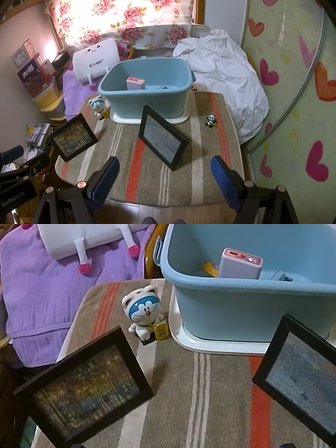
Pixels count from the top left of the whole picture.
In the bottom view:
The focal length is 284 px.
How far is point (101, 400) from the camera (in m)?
0.42
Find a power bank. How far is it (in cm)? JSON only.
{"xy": [241, 264], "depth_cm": 44.9}
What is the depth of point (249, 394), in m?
0.46
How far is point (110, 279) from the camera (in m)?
0.79
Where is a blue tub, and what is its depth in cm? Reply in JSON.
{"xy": [259, 310], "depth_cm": 42.6}
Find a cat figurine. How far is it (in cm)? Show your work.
Position in the image: (145, 317)
Endpoints: (129, 319), (160, 311)
Span in pixels = sqrt((160 - 129)**2 + (319 - 311)**2) = 32 px
True span ~ 5.6 cm
Distance from the camera = focal length * true span / span in pixels = 284 * 5.6 / 32 = 49.7 cm
